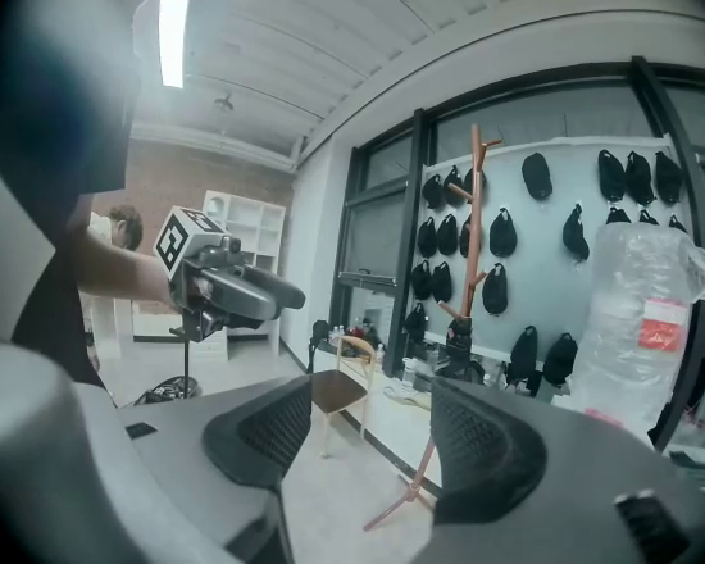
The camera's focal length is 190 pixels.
1. Check whether the distance from the camera to the surface at (260, 194) exceeds 5.3 ft. (yes/no)
Yes
2. How far back from the lens is the surface at (530, 389), in feet? Leave out the unit.
2.3
3. The surface at (390, 362) or the surface at (276, 232): which one is nearer the camera?
surface at (390, 362)
4. Measure the straight-line distance from the surface at (260, 194) to the surface at (304, 263). I need it in feet. Leave out the unit.
4.4
5. Which is the more distant of the surface at (359, 262) and the surface at (304, 263)?
surface at (304, 263)
